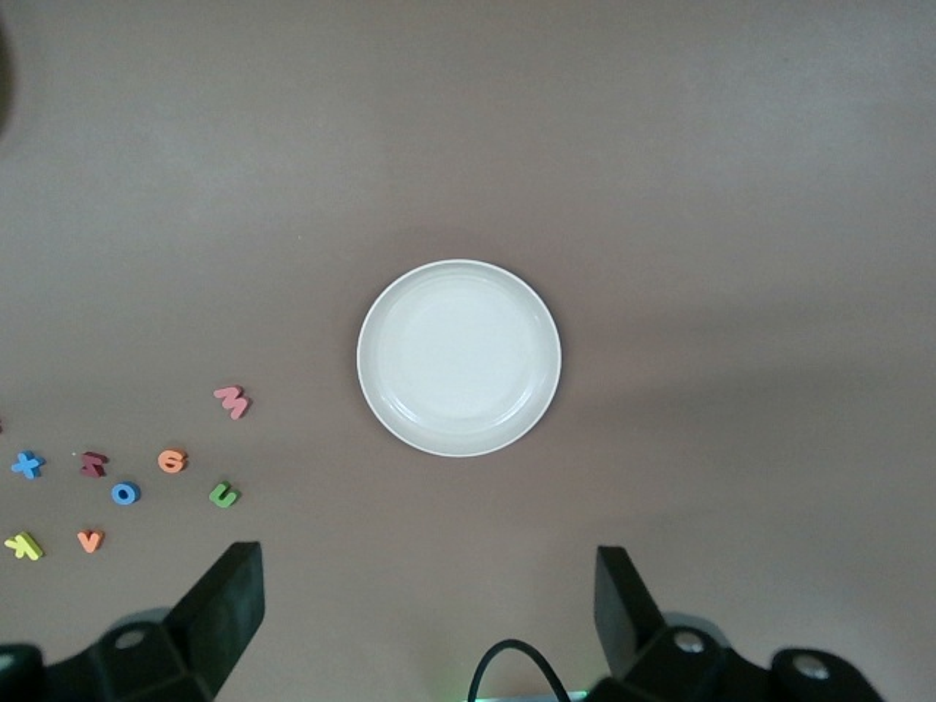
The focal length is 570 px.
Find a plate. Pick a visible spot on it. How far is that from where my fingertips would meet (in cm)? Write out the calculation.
Where the fingertips would meet: pixel (434, 559), depth ≈ 16.4 cm
Plate: pixel (459, 354), depth ≈ 57.1 cm
Forward = object depth − fingertip depth = 57.1 − 16.4 = 40.7 cm
Right of the fingertips ≈ -0.1 cm
Down from the fingertips ≈ -5.8 cm
Distance = √(forward² + right² + down²) = √(40.7² + (-0.1)² + (-5.8)²) = 41.1 cm
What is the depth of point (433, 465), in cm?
60.5
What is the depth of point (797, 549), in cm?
62.9
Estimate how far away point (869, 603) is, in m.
0.644
